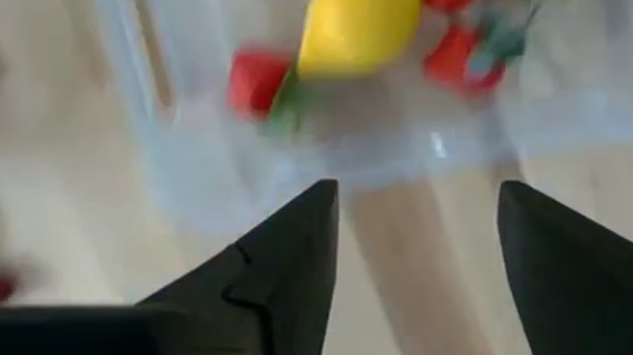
The red strawberry at <262, 66> sits 133 mm from the gripper's fingertips.
In the tool frame, the up-or-down offset from the tool line to the yellow lemon is 29 mm up.
The gripper's remaining advance to be level with the yellow lemon is 108 mm.
The lateral offset of the yellow lemon from the gripper fingertips is 17 mm left.
